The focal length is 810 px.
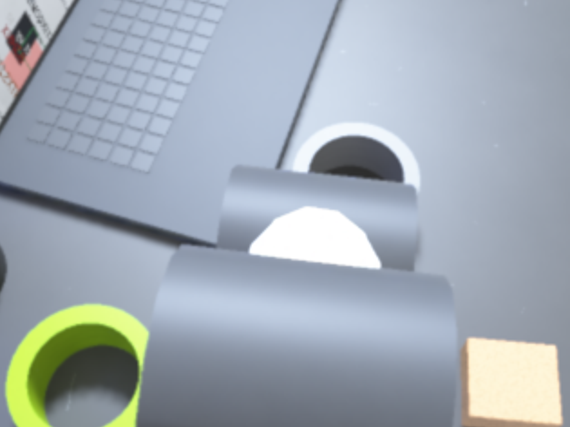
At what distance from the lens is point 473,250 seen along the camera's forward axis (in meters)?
0.65

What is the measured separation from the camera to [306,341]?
0.905 feet

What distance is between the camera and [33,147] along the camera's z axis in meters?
0.68

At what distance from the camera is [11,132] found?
0.69 m

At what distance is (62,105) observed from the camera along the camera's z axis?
0.70 m

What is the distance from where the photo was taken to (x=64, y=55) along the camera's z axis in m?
0.72

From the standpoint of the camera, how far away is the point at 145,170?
0.67 metres

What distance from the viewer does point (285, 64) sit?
723mm

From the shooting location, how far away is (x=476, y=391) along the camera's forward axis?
569mm
